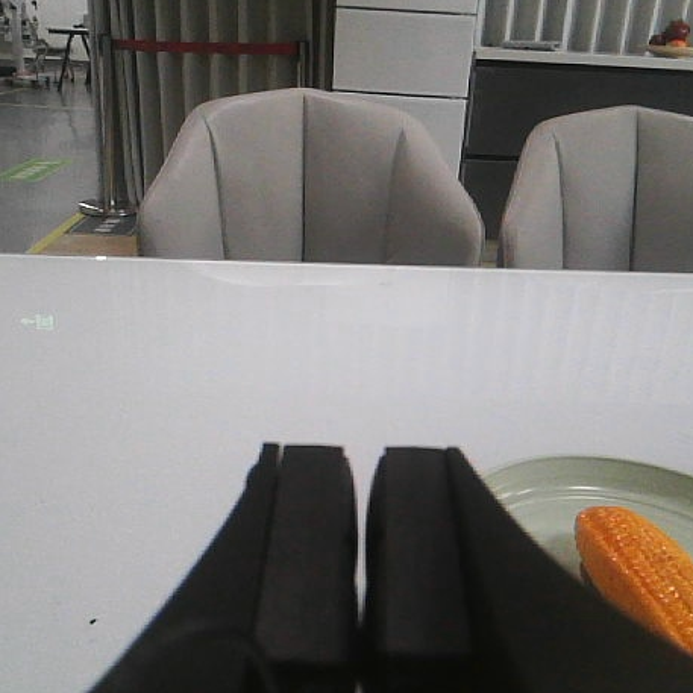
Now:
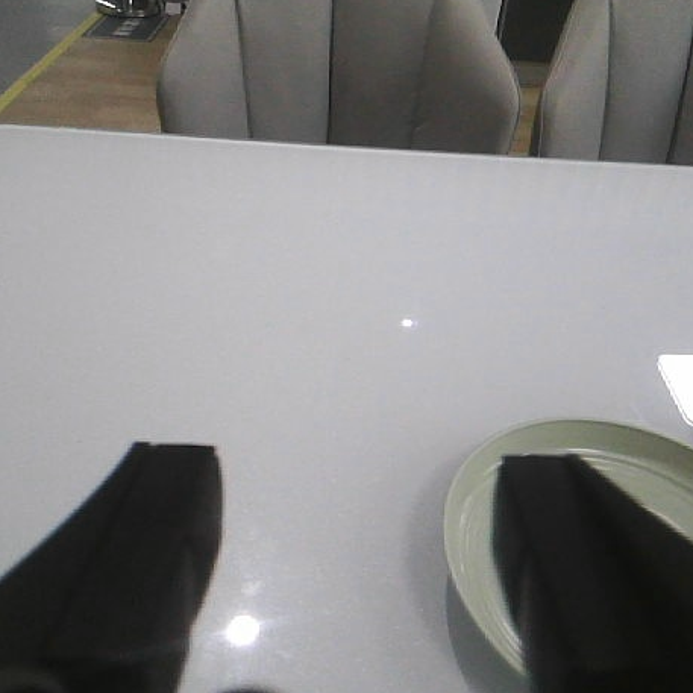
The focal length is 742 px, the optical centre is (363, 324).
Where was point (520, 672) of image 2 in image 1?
hidden
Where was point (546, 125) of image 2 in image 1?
[510, 249]
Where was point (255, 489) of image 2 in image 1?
hidden
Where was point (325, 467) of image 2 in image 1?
hidden
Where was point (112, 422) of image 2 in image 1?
[80, 487]
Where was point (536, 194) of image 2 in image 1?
[507, 295]
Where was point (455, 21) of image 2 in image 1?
[417, 164]
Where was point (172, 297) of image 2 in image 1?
[147, 381]
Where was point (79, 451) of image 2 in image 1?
[42, 513]
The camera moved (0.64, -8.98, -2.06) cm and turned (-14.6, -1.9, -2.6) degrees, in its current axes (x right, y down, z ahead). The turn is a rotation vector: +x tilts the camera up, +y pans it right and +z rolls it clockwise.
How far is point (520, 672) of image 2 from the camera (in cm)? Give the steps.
In image 1: hidden, so can't triangulate
Depth ≈ 33.6 cm
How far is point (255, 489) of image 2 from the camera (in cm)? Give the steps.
In image 1: hidden, so can't triangulate
Depth ≈ 44.6 cm
